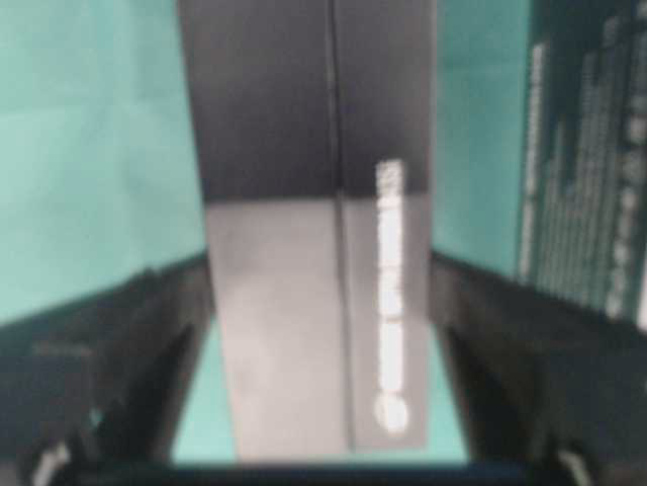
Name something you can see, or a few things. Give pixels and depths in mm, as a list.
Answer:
- black box [314, 254]: 142 mm

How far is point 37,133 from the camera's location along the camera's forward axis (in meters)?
0.21

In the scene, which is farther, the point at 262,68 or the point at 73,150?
the point at 73,150

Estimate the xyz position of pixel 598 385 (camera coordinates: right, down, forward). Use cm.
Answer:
(3.9, 2.0, 8.8)

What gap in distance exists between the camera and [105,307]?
11.5 centimetres

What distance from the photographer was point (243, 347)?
5.92 inches

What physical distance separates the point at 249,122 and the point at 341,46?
2.3 centimetres

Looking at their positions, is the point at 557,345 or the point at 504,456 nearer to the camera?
the point at 557,345

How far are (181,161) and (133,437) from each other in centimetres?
11.4

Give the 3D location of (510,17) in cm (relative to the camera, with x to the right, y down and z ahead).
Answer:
(6.2, -7.0, 20.3)

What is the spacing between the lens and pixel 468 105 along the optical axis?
0.710ft

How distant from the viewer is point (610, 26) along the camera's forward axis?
15.3cm

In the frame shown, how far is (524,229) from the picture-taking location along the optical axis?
231 mm

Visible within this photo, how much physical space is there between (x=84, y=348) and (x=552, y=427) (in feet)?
0.22

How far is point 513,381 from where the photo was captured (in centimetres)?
10.2

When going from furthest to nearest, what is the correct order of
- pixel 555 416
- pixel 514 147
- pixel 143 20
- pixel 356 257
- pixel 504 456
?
pixel 514 147 → pixel 143 20 → pixel 356 257 → pixel 504 456 → pixel 555 416

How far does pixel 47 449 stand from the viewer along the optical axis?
0.09 meters
